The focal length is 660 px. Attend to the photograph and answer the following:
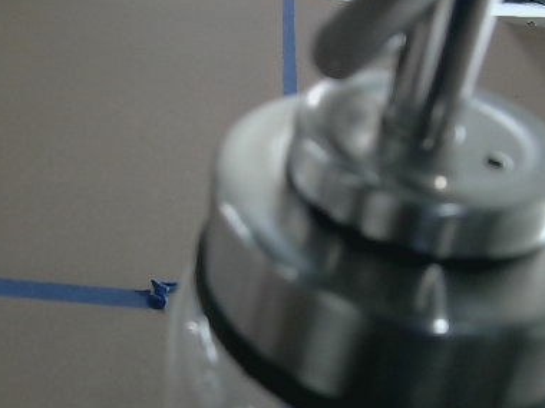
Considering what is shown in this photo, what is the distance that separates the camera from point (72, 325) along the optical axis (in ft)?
0.882

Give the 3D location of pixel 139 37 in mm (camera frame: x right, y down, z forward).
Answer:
(-98, -123, 495)

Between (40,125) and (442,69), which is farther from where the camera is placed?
(40,125)

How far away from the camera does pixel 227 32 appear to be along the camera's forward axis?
524 millimetres

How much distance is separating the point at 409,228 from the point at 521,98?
1.524 feet

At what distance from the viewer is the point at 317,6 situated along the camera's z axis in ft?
1.950

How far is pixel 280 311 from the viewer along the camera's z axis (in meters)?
0.082

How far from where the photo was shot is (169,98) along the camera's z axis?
428 mm

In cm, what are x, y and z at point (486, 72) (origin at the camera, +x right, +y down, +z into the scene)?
(17.3, -10.6, 53.2)

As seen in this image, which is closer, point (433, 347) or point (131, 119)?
point (433, 347)

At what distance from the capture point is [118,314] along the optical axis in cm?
27.7

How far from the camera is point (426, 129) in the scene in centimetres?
8.3

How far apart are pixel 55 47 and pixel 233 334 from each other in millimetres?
418

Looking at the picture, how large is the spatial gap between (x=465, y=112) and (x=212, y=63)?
40.3cm

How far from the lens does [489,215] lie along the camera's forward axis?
0.078 m

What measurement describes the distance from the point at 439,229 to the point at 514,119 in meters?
0.024

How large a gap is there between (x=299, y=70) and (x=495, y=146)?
0.412 meters

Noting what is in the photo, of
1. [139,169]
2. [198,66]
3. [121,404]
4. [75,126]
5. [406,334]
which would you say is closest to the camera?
[406,334]

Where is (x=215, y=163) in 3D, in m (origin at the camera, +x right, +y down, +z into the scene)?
(-0.032, -0.023, 0.374)

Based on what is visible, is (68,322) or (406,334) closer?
(406,334)

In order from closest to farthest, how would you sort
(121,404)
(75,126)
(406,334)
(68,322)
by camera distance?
(406,334) → (121,404) → (68,322) → (75,126)

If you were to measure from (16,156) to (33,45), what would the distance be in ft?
0.455

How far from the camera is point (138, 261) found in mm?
304
